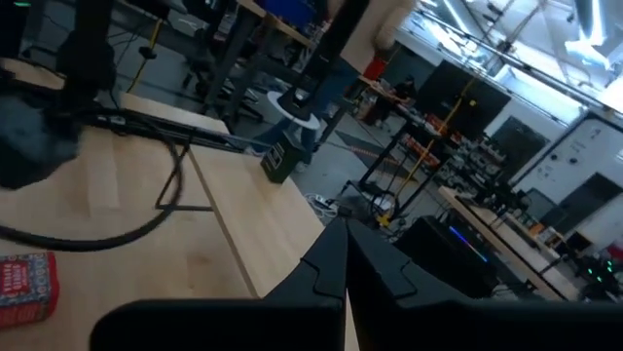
| camera-to-point at (208, 69) distance (feet) | 9.2 |
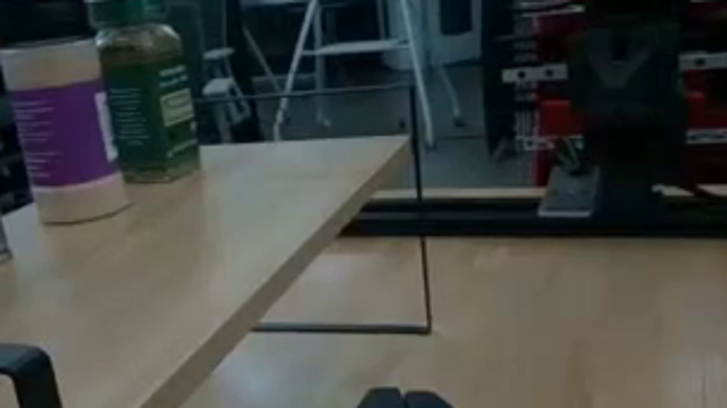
| camera-to-point at (41, 387) distance (feet) | 0.6 |
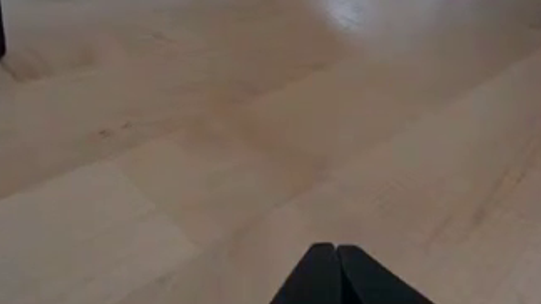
| camera-to-point at (99, 84) distance (feet) | 0.6 |
